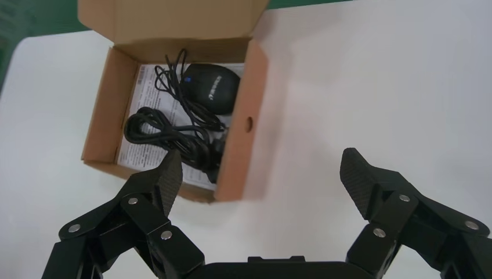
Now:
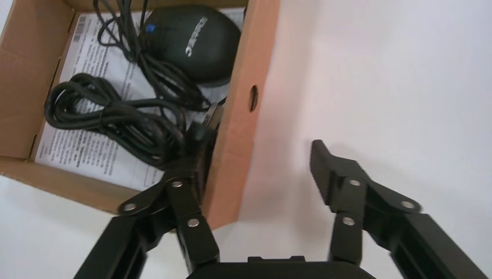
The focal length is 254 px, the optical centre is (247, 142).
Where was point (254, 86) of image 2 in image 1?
[250, 117]
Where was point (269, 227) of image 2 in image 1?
[262, 204]
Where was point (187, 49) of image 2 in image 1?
[210, 96]
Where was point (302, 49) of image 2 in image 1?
[282, 90]
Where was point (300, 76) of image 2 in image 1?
[281, 108]
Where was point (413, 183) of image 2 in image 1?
hidden
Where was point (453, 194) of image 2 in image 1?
hidden
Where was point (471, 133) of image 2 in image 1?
[381, 145]
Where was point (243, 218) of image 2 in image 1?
[247, 197]
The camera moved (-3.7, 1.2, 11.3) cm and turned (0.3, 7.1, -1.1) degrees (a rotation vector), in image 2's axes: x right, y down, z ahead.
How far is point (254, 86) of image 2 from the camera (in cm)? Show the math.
Match in image 1: (250, 117)
Lens distortion: small
With the camera's turn undone = (250, 117) rotated by (-0.3, -7.1, 1.1) degrees = (219, 118)
Disparity in x = 219 - 254 = -35 px
Pixels from centre = 219 - 247 = -28 px
Depth = (focal length * move right - pixels from centre * move ahead) / disparity = (254 * (-3.7) - (-28) * 11.3) / (-35) = (-939.8 - (-316.4)) / (-35) = -623.4 / (-35) = 17.8 cm
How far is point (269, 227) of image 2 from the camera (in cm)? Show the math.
Match in image 1: (262, 204)
Lens distortion: small
With the camera's turn undone = (262, 204) rotated by (-0.3, -7.1, 1.1) degrees = (229, 205)
Disparity in x = 229 - 269 = -40 px
Pixels from centre = 229 - 247 = -18 px
Depth = (focal length * move right - pixels from centre * move ahead) / disparity = (254 * (-3.7) - (-18) * 11.3) / (-40) = (-939.8 - (-203.4)) / (-40) = -736.4 / (-40) = 18.4 cm
